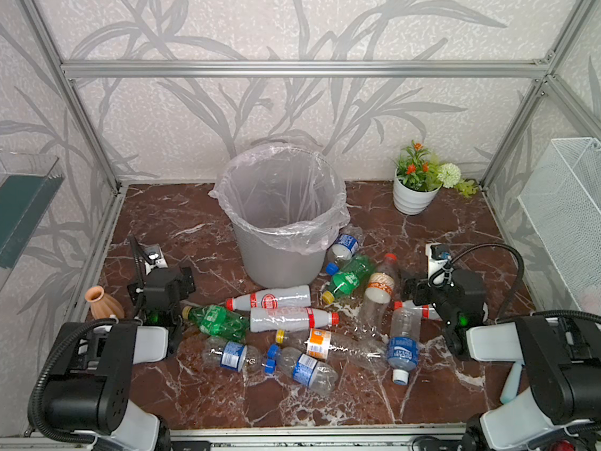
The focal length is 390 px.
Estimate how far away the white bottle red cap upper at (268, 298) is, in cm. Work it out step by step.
True size: about 20.6 cm
Edges: (225, 300), (310, 295)
Size in pixels = sqrt((310 - 225)^2 + (300 - 295)^2) = 85 px
Depth = focal length * true size / size in pixels = 390 * 20.6 / 85 = 94.5 cm
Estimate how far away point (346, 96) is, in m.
1.051
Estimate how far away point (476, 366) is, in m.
0.875
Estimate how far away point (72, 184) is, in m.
1.059
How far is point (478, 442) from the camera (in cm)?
66.9
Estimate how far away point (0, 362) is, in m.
0.788
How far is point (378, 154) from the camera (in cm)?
119.8
